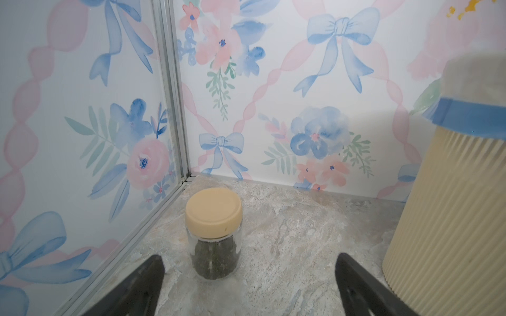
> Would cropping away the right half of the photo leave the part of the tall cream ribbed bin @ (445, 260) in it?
no
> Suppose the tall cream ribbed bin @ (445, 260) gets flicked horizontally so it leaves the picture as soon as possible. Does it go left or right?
right
